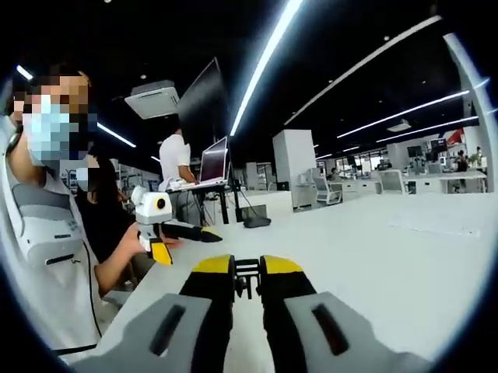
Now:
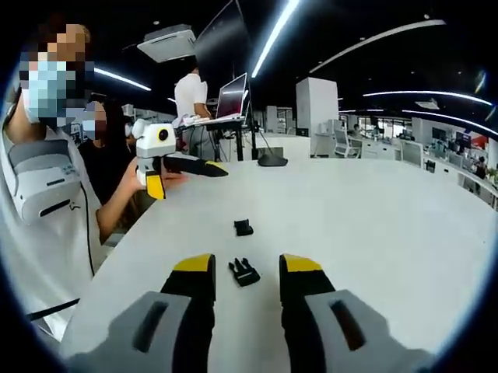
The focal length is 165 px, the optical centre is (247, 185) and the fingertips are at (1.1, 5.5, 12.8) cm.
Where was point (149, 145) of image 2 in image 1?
[149, 213]
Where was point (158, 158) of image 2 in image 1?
[157, 225]
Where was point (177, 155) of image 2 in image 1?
[173, 223]
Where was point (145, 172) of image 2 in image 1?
[149, 238]
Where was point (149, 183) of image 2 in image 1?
[154, 249]
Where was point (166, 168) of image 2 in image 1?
[164, 234]
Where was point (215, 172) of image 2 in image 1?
[210, 238]
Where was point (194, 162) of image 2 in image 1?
[191, 229]
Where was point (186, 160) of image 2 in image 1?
[183, 227]
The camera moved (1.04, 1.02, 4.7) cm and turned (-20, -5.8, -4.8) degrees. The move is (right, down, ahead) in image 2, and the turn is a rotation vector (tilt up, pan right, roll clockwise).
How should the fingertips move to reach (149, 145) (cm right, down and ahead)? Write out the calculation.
In image 1: (149, 213)
Lens distortion: significant, but it mostly cancels in the depth
Corrected for the turn = (149, 213) rotated by (20, 5.8, 4.8) degrees = (170, 148)
Parallax in x = 170 − 149 = 21 px
Pixels from centre = 170 − 247 = -77 px
Depth = (focal length × move right − pixels from centre × move ahead) ÷ parallax = (165 × 1.04 − (-77) × 4.7) ÷ 21 = (171.6 − (-361.9)) ÷ 21 = 533.5 ÷ 21 = 25.4 cm
Right of the camera ≈ -17.9 cm
Down from the camera ≈ -7.2 cm
Offset = (right, down, depth) − fingertips = (-17.9, -7.2, 25.4) − (1.1, 5.5, 12.8) = (-19.0, -12.7, 12.6) cm
Would closing now pinch that exact spot? no
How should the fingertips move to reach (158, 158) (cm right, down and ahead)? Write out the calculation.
In image 1: (157, 225)
Lens distortion: too large to triangulate
Estimated depth ≈ 28.8 cm
Right of the camera ≈ -17.6 cm
Down from the camera ≈ -5.2 cm
Offset = (right, down, depth) − fingertips = (-17.6, -5.2, 28.8) − (1.1, 5.5, 12.8) = (-18.7, -10.7, 16.0) cm
Would closing now pinch that exact spot? no
